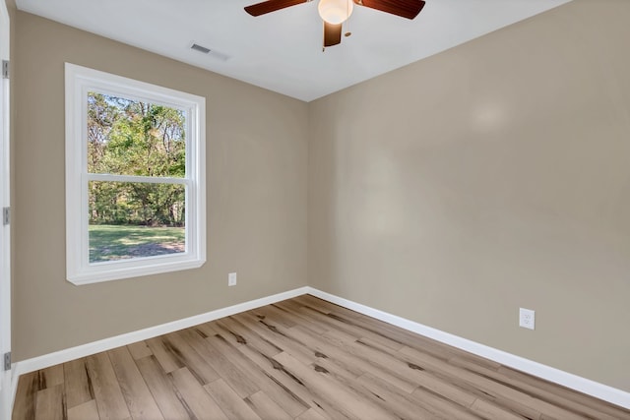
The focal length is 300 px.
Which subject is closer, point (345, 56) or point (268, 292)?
point (345, 56)

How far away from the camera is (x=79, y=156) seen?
2301mm

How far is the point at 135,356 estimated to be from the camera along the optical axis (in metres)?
2.31

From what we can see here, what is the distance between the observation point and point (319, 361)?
2283mm

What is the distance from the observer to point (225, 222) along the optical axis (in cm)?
312

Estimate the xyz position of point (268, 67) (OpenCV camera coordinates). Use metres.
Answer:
(-0.45, -1.37, 2.89)

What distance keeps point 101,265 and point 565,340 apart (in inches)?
136

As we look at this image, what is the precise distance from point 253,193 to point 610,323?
3.03 m

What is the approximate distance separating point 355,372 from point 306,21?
253 cm

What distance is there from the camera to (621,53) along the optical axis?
1788mm

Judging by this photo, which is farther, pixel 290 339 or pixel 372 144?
pixel 372 144

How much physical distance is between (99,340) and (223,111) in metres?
2.28

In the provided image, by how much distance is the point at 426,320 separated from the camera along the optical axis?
270cm

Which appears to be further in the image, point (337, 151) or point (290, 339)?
point (337, 151)

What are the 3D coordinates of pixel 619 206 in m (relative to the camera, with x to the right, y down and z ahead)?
(1.82, -0.02, 1.80)

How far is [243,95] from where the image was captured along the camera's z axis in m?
3.22

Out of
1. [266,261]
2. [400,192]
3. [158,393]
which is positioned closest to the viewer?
[158,393]

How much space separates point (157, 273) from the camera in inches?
106

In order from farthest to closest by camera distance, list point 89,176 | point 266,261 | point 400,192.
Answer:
point 266,261, point 400,192, point 89,176

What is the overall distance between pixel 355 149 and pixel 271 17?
1.55 meters

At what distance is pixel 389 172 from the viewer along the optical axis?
2980 mm

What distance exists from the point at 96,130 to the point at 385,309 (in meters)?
3.02

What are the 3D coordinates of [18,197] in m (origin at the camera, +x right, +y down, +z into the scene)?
(-2.00, -0.09, 2.03)
